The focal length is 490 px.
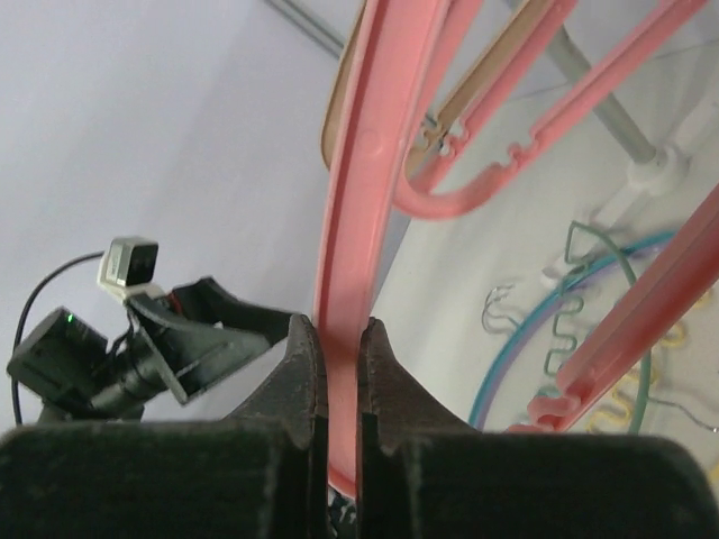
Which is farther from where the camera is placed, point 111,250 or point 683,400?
point 683,400

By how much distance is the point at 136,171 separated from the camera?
78.9 cm

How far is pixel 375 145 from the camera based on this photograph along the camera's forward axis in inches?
4.02

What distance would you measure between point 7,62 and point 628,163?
34.68 inches

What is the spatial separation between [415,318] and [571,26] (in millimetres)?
499

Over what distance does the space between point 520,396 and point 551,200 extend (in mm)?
290

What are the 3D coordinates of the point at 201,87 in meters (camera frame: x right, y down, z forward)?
(-0.274, -0.316, 0.831)

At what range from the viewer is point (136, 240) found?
44.1cm

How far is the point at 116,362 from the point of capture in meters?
0.42

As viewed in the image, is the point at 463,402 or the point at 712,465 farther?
the point at 463,402

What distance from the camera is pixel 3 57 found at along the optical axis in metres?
0.69

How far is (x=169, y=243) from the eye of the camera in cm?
82.4

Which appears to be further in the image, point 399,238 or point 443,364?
point 399,238

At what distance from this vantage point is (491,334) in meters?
0.68

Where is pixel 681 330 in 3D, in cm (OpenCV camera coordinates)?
(32.2, 6.1, 48.7)

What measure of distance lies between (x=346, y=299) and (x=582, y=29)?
0.74 m

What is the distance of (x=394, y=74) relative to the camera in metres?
0.10
